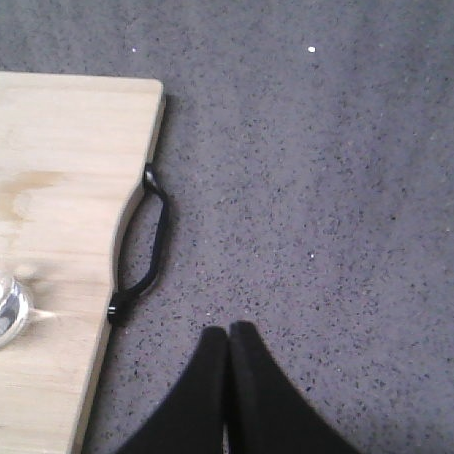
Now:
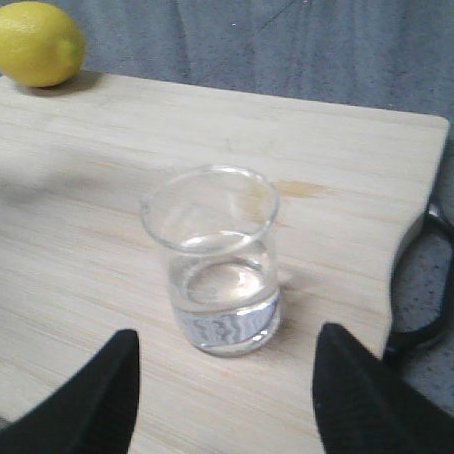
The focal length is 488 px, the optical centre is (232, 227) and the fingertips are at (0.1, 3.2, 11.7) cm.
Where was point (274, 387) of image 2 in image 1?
[28, 364]
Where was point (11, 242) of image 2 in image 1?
out of view
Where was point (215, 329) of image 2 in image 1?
out of view
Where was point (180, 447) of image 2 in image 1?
out of view
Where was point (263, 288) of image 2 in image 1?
[6, 295]
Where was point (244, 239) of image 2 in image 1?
out of view
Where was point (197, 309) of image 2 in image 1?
out of view
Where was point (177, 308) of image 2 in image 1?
out of view
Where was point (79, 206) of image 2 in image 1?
out of view
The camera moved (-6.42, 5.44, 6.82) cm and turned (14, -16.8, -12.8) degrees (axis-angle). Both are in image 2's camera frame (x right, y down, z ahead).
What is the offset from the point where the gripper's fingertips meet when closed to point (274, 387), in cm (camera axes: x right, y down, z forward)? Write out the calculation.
In image 1: (28, 364)
Lens distortion: small
Corrected for the turn = (28, 364) rotated by (-14, 16.8, 12.8) degrees = (133, 451)
Parallax in x = 133 - 274 = -141 px
Pixels from centre = 133 - 232 = -99 px
Depth = (focal length × move right - pixels from centre × move ahead) / parallax = (488 × (-6.42) - (-99) × 6.82) / (-141) = (-3132.96 - (-675.18)) / (-141) = -2457.78 / (-141) = 17.4 cm
Right of the camera = (x - centre x) × depth / focal length = (274 - 232) × 17.4 / 488 = 1.5 cm
Down from the camera = (y - centre y) × depth / focal length = (387 - 227) × 17.4 / 488 = 5.7 cm
From the fingertips = (right, down, depth) - fingertips = (1.5, 5.7, 17.4) - (0.1, 3.2, 11.7) = (1.4, 2.5, 5.7) cm
Would the fingertips close on that exact spot? no
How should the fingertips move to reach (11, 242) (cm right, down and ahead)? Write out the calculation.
In image 1: out of view, so can't triangulate
Depth ≈ 25.8 cm
Right of the camera = (x - centre x) × depth / focal length = (11 - 232) × 25.8 / 488 = -11.7 cm
Down from the camera = (y - centre y) × depth / focal length = (242 - 227) × 25.8 / 488 = 0.8 cm
From the fingertips = (right, down, depth) - fingertips = (-11.7, 0.8, 25.8) - (0.1, 3.2, 11.7) = (-11.8, -2.4, 14.1) cm
Would the fingertips close on that exact spot? no
